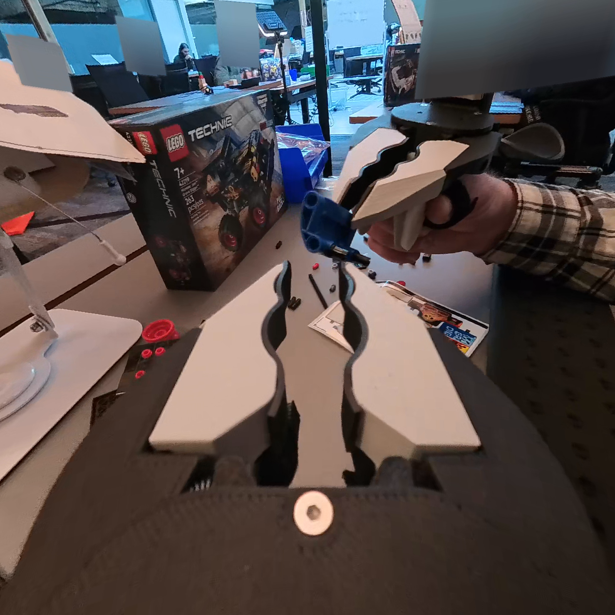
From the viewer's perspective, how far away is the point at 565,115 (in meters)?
1.370

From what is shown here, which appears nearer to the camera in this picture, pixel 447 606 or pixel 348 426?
pixel 447 606

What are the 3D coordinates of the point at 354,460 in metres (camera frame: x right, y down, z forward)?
(0.033, 0.107, 0.219)

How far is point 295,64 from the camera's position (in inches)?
150.90

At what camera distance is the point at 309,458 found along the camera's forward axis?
22.6 centimetres

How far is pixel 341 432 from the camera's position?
238 millimetres

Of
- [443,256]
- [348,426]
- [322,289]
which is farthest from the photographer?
[443,256]

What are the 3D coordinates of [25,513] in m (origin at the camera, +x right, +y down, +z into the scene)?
(-0.191, 0.140, 0.222)

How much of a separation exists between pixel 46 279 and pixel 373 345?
1.837 feet

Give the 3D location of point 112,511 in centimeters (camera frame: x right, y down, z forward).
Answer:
(-3.3, 3.5, 5.5)

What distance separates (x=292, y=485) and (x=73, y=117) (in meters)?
0.344

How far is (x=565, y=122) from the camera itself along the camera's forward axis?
1.384 metres

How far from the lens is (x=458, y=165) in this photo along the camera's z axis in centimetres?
17.1

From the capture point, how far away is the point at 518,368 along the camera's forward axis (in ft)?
0.785

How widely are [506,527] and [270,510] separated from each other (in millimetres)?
39

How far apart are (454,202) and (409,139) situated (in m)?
0.058

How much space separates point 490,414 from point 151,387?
0.259 feet

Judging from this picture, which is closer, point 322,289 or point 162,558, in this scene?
point 162,558

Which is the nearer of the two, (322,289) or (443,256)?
(322,289)

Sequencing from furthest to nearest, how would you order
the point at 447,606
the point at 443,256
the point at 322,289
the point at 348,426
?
the point at 443,256, the point at 322,289, the point at 348,426, the point at 447,606

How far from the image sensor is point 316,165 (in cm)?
60.2

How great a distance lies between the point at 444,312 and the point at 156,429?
0.302m

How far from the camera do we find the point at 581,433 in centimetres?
19.6
